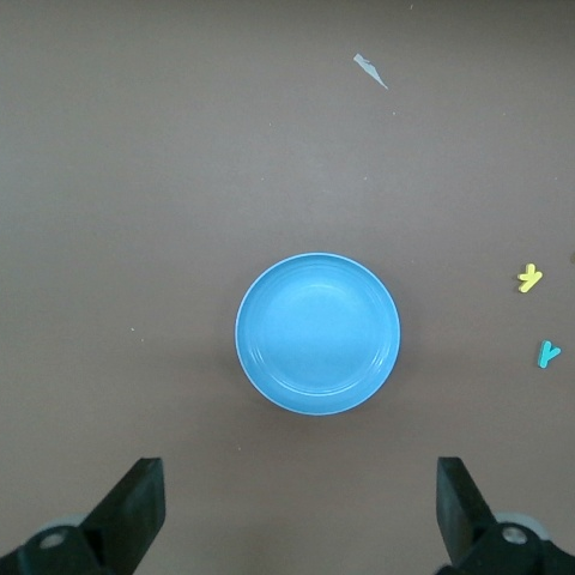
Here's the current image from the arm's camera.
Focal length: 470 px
I want to know the distance between the gripper fingertips and the blue plate at pixel x=318, y=334. In cm, please.
Answer: 41.0 centimetres
